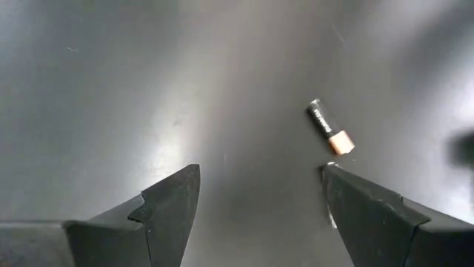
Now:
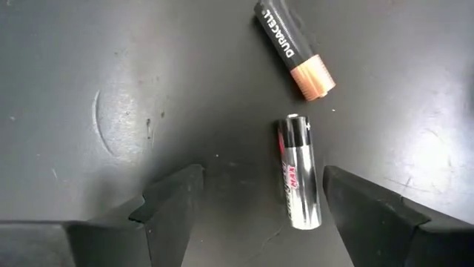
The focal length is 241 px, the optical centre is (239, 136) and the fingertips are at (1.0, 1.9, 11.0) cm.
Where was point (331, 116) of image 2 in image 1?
[353, 163]
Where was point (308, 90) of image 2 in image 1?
[338, 149]
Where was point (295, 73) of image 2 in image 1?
[330, 140]
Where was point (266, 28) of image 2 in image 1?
[315, 117]
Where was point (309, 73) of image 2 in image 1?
[339, 139]
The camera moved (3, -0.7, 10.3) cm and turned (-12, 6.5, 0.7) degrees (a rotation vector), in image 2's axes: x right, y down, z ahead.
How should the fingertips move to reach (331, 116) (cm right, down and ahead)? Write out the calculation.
Same point in image 1: (353, 163)
Lens distortion: small
With the camera's turn undone = (353, 163) rotated by (12, -6.5, -0.7) degrees = (321, 111)
Disparity in x = 321 - 331 = -10 px
Pixels from centre = 321 - 239 = 82 px
Depth = (focal length * move right - pixels from centre * move ahead) / disparity = (241 * 3 - 82 * 10.3) / (-10) = (723 - 844.6) / (-10) = -121.6 / (-10) = 12.2 cm
Right of the camera = (x - centre x) * depth / focal length = (331 - 239) * 12.2 / 241 = 4.7 cm
Down from the camera = (y - centre y) * depth / focal length = (116 - 136) * 12.2 / 241 = -1.0 cm
From the fingertips = (right, down, depth) - fingertips = (4.7, -1.0, 12.2) - (1.0, 1.9, 11.0) = (3.7, -2.9, 1.2) cm
Between the fingers? no
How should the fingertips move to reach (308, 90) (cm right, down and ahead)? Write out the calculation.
Same point in image 1: (338, 149)
Lens distortion: small
With the camera's turn undone = (338, 149) rotated by (12, -6.5, -0.7) degrees = (308, 98)
Disparity in y = 98 - 90 = 8 px, too small to triangulate
Estimated depth: about 11.1 cm
Right of the camera = (x - centre x) * depth / focal length = (308 - 239) * 11.1 / 241 = 3.2 cm
Down from the camera = (y - centre y) * depth / focal length = (90 - 136) * 11.1 / 241 = -2.1 cm
From the fingertips = (right, down, depth) - fingertips = (3.2, -2.1, 11.1) - (1.0, 1.9, 11.0) = (2.2, -4.0, 0.1) cm
Between the fingers? no
